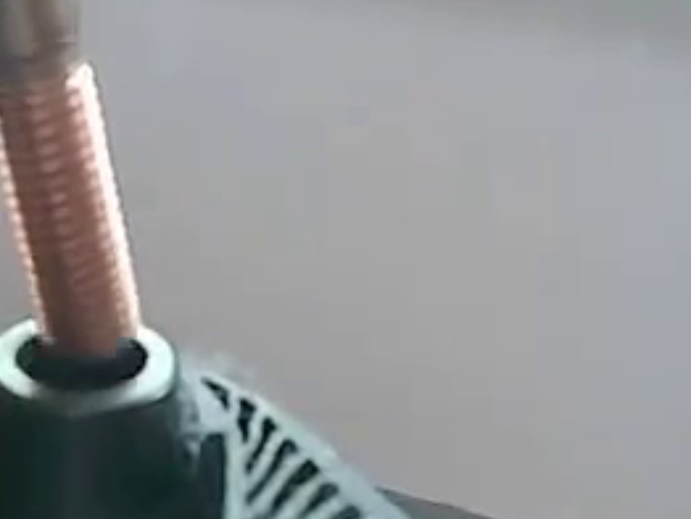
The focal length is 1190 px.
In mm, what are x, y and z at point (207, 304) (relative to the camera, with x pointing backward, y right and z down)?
(-504, -59, 19)

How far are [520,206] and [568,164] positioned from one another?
2.4 centimetres

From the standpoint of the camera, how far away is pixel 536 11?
0.405 metres

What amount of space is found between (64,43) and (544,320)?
37.6cm

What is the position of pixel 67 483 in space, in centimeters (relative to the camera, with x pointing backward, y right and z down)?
(-10.6, -2.5, 2.0)

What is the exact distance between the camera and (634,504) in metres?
0.471

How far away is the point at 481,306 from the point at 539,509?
0.288 ft

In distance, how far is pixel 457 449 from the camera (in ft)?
1.605

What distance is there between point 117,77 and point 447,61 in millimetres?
139

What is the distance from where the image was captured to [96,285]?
4.03 inches

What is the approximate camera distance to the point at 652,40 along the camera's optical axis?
1.299 feet

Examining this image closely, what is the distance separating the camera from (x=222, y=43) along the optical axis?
452 millimetres

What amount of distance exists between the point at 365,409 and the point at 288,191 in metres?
0.098

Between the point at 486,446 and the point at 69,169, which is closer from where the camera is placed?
the point at 69,169

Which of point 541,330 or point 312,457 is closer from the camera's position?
point 312,457

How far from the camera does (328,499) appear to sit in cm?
10.2

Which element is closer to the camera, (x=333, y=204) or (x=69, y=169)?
(x=69, y=169)

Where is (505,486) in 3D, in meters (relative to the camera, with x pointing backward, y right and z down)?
(-0.488, 0.062, 0.089)

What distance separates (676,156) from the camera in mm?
410

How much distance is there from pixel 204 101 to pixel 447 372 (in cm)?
14.3

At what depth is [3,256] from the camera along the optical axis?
53.9cm
